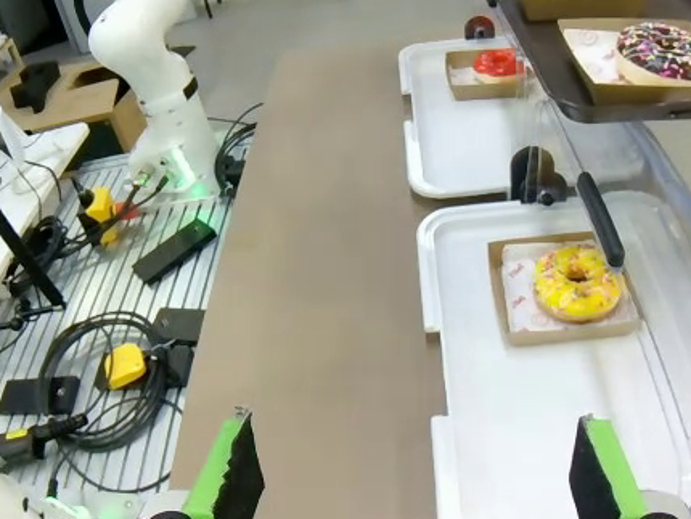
### Tell me how far into the scene pixel (98, 452) sits, measured from the camera.
~72.8 centimetres

### Pixel (548, 420): more than 87 centimetres from the lens or not? True or false?
False

### From the camera, how far is the yellow donut at (579, 283)?
~55.8 centimetres

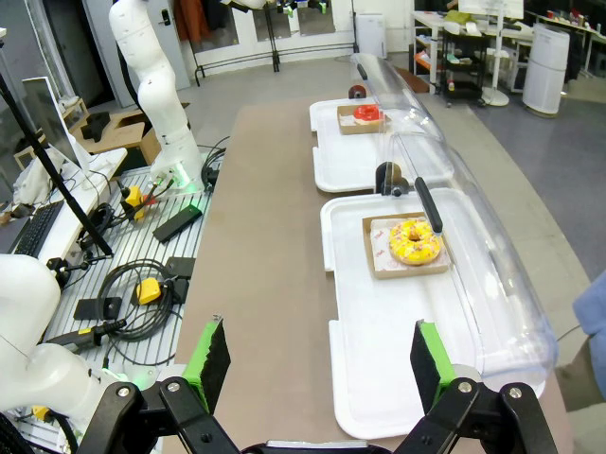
### Tell me how far into the scene pixel (392, 175) sits, measured from the camera.
~65.1 centimetres

### The yellow donut at (415, 241): more than 40 centimetres from the lens or not? True or false?
True

### From the camera, how far is pixel (279, 76)?
~357.2 centimetres

